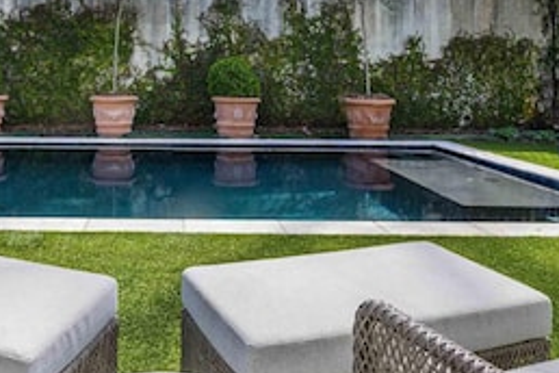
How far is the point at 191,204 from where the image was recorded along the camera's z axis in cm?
599

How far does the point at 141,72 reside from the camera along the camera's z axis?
34.2 ft

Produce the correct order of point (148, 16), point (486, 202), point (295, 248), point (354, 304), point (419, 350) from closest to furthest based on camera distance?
point (419, 350), point (354, 304), point (295, 248), point (486, 202), point (148, 16)

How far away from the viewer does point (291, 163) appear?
28.0ft

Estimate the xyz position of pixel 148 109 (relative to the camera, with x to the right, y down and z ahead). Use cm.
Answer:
(-214, -125, 1050)

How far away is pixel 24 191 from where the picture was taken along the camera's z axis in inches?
249

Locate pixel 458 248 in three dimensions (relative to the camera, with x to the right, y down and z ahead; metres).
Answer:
(1.13, 0.36, 4.73)

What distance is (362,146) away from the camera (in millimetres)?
9469

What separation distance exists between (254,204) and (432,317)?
401 centimetres

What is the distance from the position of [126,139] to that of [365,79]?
4.06m

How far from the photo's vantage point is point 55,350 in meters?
1.92

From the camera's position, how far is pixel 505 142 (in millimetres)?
10281

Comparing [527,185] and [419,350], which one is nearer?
[419,350]

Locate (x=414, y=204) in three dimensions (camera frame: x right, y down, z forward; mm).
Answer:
(1172, 120, 6350)

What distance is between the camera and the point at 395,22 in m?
10.9

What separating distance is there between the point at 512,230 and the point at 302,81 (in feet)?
19.9

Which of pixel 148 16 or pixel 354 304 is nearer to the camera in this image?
pixel 354 304

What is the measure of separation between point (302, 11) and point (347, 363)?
919cm

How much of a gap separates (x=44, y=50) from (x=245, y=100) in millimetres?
3410

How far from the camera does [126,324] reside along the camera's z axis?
3.08 metres

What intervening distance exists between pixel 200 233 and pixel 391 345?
304 cm

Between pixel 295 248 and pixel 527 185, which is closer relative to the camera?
pixel 295 248

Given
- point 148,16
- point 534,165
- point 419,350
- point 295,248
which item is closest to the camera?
point 419,350
